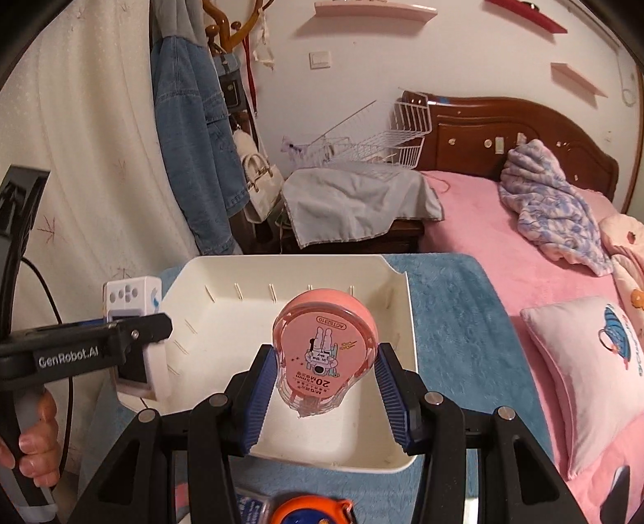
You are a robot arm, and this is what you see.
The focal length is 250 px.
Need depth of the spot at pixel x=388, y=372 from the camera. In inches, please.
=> approx. 3 in
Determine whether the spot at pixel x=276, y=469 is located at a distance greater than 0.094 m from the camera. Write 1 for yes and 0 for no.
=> 1
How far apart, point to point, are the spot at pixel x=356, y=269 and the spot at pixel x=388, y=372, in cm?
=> approx. 24 cm
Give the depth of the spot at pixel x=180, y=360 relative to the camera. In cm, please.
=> approx. 30 cm
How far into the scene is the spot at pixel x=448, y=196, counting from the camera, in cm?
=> approx. 85 cm
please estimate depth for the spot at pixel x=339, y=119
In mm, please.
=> approx. 1016 mm
